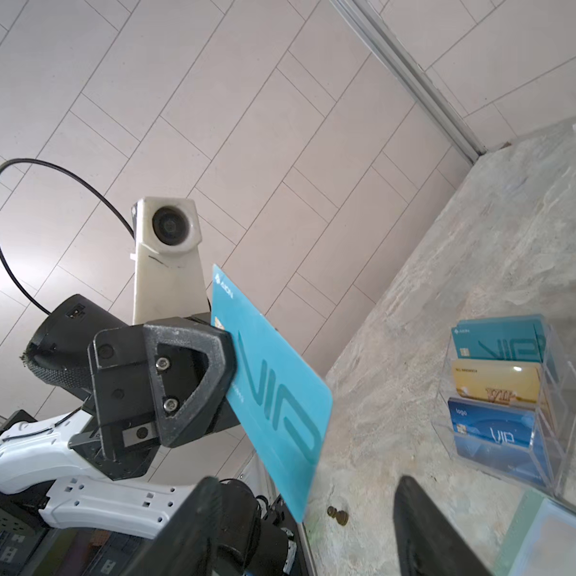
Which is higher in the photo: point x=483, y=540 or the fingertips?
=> The fingertips are higher in the photo.
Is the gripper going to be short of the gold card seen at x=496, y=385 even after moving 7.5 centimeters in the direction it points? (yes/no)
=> yes
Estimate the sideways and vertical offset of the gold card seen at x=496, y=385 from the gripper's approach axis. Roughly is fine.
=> The gripper should go 19 centimeters to the right and 11 centimeters down.
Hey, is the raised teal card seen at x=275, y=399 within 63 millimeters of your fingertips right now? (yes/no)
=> yes
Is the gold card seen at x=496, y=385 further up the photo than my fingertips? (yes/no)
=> Yes.
